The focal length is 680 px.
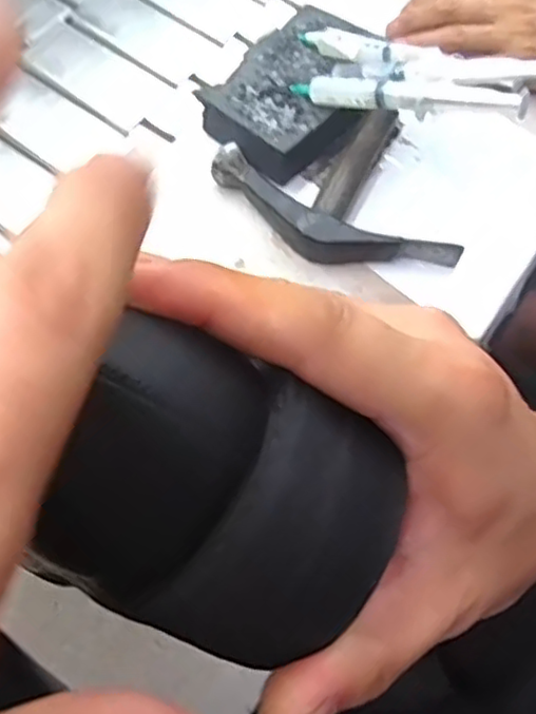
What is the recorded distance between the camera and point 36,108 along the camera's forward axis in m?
0.567

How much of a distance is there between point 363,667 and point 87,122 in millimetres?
512

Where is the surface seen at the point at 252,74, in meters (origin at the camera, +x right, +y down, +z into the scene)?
(-0.010, -0.194, 0.471)

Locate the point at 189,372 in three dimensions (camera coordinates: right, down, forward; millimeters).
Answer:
(-17, 4, 152)

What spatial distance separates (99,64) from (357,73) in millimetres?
251

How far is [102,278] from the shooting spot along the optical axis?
102 millimetres

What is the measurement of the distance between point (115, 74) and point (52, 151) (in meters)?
0.096

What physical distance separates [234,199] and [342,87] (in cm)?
10.1

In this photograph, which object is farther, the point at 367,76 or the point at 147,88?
the point at 147,88

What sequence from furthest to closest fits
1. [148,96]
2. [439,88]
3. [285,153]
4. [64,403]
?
[148,96] → [285,153] → [439,88] → [64,403]

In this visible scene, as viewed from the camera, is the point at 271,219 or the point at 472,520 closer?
the point at 472,520

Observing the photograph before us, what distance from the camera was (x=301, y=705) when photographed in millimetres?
151

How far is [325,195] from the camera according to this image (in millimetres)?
450

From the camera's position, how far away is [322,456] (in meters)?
0.157

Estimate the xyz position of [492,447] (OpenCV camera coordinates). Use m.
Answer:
(0.057, 0.023, 0.173)

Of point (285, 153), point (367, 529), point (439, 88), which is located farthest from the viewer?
point (285, 153)

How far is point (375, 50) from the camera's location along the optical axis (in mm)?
460

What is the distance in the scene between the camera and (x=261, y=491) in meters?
0.147

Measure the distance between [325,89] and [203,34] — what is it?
0.717 feet

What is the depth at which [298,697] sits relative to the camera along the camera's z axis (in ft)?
0.499

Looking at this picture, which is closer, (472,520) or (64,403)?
(64,403)

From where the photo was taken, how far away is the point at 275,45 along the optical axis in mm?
486

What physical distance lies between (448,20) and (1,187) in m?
0.362
